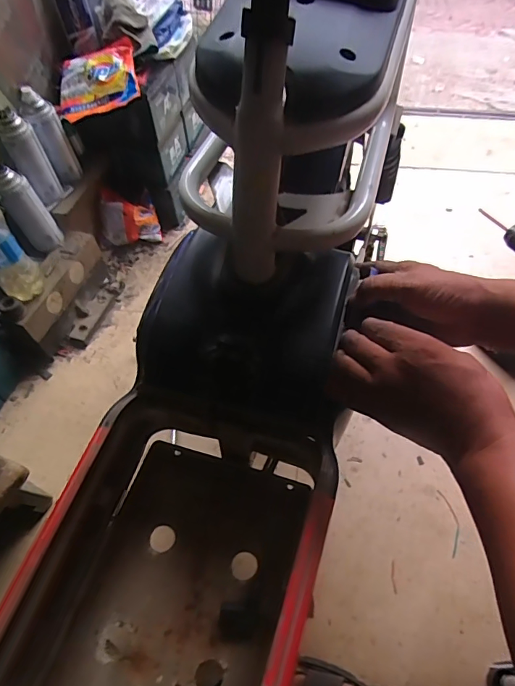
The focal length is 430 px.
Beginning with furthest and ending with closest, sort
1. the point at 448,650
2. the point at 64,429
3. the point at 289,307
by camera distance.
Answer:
the point at 64,429 > the point at 448,650 > the point at 289,307

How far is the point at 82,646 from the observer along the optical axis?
1.499 ft

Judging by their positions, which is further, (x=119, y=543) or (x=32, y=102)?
(x=32, y=102)

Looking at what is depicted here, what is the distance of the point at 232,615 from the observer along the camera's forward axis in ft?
1.457

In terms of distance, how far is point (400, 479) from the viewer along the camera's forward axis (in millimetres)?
701

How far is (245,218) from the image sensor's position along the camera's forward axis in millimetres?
377

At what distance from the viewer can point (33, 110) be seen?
0.850 m

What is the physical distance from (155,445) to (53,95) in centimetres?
79.5

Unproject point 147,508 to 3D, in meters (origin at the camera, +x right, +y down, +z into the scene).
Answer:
(-0.135, 0.206, 0.534)

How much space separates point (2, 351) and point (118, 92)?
1.765 feet

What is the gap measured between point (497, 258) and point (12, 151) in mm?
1030

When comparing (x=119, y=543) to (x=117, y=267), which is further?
(x=117, y=267)

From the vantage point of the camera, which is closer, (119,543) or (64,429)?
(119,543)

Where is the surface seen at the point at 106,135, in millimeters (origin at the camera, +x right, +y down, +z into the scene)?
(-312, -427, 950)

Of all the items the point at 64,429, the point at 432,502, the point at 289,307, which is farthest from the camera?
the point at 64,429

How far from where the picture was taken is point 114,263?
1.051m

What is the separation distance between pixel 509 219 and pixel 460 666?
3.438ft

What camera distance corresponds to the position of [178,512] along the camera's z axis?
53.1 centimetres

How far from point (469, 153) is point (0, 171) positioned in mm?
1206

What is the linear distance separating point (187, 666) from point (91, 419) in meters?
0.479

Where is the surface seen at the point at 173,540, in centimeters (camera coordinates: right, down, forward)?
(-10.0, 23.8, 51.5)

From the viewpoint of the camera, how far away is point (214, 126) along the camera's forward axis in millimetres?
363

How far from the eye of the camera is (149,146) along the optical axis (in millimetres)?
975
